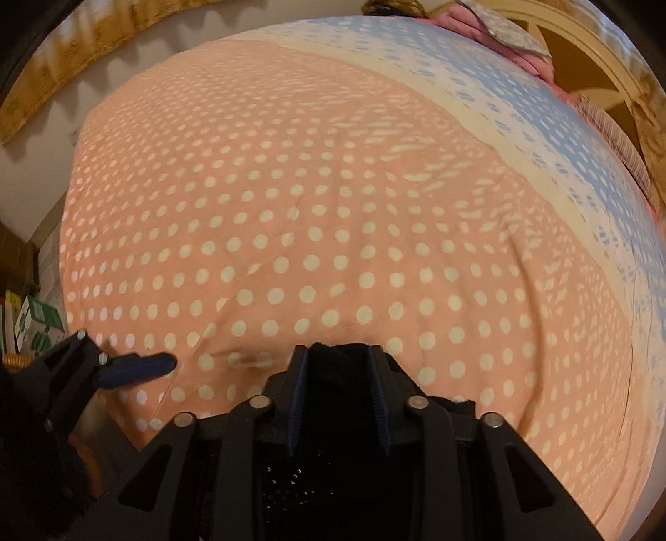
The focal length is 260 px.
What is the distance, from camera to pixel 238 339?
0.141 meters

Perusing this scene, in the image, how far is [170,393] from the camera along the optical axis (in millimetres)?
128

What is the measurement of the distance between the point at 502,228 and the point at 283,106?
248mm

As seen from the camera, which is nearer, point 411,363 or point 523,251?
point 411,363

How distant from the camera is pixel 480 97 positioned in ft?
0.932

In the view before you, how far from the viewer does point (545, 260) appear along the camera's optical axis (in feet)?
0.548

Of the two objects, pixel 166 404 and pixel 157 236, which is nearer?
pixel 166 404

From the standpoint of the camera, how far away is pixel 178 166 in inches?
7.36

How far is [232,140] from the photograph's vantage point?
7.87 inches

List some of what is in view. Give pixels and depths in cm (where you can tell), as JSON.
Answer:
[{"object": "pants", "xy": [336, 415]}, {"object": "bedspread", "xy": [316, 207], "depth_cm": 17.8}]

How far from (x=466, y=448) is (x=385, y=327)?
0.264 feet

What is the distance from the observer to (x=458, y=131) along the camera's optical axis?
0.763 feet

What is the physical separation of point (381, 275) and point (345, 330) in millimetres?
40

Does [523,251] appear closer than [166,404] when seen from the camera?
No

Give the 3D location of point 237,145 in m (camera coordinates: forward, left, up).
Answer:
(0.198, 0.090, 0.131)

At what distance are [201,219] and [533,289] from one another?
0.253m

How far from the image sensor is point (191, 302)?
0.148 m

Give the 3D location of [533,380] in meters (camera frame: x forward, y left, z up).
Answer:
(0.118, -0.125, -0.059)
